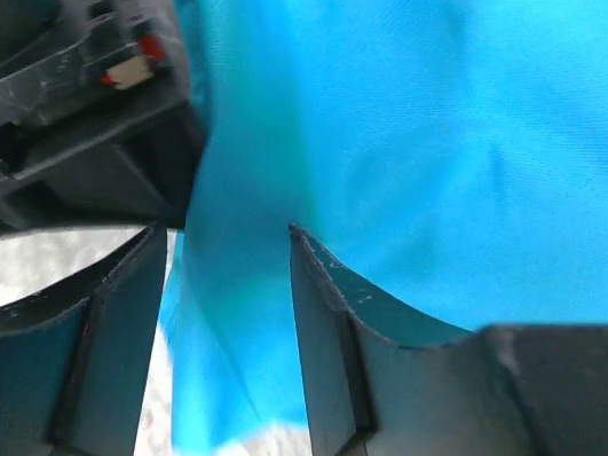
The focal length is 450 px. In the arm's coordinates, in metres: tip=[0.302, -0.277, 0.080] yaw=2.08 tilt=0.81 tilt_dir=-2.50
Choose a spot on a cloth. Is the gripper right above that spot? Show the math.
Cloth: pixel (403, 71)
Where the gripper would land: (243, 219)
Offset right in the picture ≈ 0.061 m
Offset up in the picture ≈ 0.060 m
Picture right, in the arm's axes = (cos(yaw), sin(yaw)) = (cos(2.08), sin(2.08)) = (-0.487, 0.873)
Picture up, in the arm's axes = (-sin(yaw), cos(yaw)) = (-0.873, -0.487)
Move = offset right × picture right + offset up × picture up = 0.061 × (-0.487, 0.873) + 0.060 × (-0.873, -0.487) = (-0.082, 0.024) m
New position = tip + move = (0.302, -0.277) + (-0.082, 0.024) = (0.220, -0.253) m
Length of the move = √((-0.082)² + 0.024²) = 0.085 m
Lined up (within 0.02 m)? 0.085 ≥ 0.02, so no
